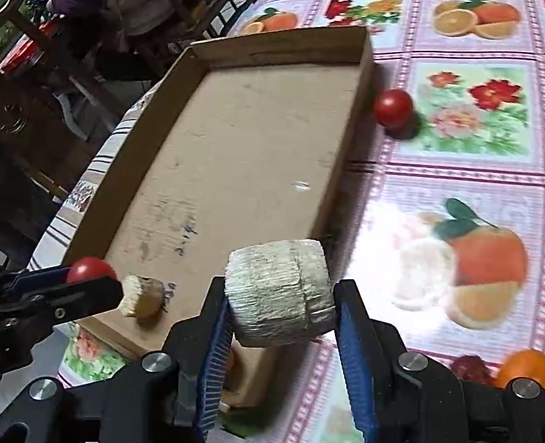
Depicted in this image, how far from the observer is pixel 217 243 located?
0.291 m

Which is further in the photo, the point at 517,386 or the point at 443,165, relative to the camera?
the point at 443,165

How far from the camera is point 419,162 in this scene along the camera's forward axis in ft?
0.843

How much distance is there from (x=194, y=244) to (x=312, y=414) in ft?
0.512

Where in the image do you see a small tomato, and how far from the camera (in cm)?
[394,108], 25.9 cm

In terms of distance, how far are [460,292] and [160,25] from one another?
1.379m

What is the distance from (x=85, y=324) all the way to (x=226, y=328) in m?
0.216

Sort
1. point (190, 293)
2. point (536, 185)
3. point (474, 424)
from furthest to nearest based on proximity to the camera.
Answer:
point (190, 293) → point (536, 185) → point (474, 424)

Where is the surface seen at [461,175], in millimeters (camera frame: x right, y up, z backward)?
(127, 29, -237)

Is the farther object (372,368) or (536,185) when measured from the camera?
(536,185)

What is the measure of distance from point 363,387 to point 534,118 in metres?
0.249

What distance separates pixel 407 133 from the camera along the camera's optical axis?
0.272 meters

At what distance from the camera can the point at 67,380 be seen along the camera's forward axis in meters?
0.286

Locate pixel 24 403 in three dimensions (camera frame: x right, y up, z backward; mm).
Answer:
(-52, -40, -63)

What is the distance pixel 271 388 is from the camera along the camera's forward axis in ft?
0.750

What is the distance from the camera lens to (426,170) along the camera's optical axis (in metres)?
0.250

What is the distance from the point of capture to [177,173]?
347 millimetres

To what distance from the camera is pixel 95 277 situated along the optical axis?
0.610ft
